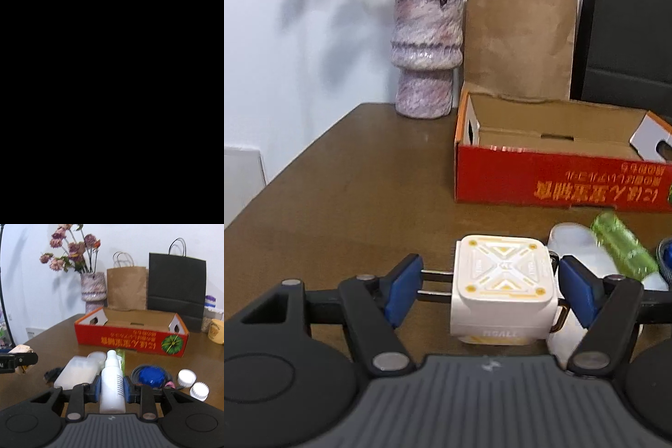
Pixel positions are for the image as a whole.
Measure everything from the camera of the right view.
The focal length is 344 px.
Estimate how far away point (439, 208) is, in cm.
36.9
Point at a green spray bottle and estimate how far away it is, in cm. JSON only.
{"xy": [622, 247], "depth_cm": 28.8}
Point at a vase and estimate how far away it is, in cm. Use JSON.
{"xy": [428, 67], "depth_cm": 55.7}
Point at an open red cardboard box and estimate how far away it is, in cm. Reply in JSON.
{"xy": [581, 187], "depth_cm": 37.5}
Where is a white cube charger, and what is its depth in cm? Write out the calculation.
Pixel: (501, 295)
Edge pixels: (452, 287), (557, 295)
Span in the image = √((557 − 452)² + (295 − 287)²) = 105 px
True span ≈ 4.0 cm
Depth = focal length × true span ÷ span in the image = 344 × 4.0 ÷ 105 = 13.1 cm
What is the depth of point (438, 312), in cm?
24.5
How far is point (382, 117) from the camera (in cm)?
60.7
